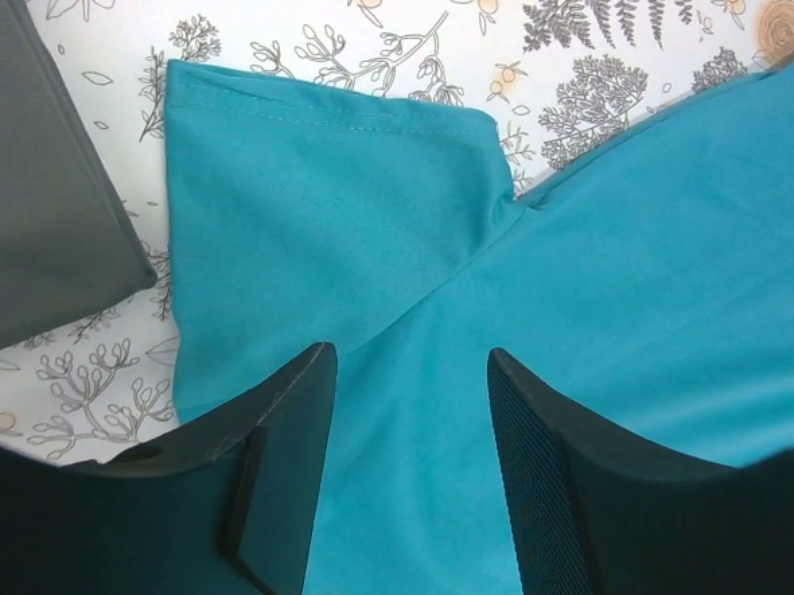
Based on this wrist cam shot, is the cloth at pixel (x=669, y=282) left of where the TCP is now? no
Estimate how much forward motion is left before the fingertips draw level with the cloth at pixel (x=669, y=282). 11.0 cm
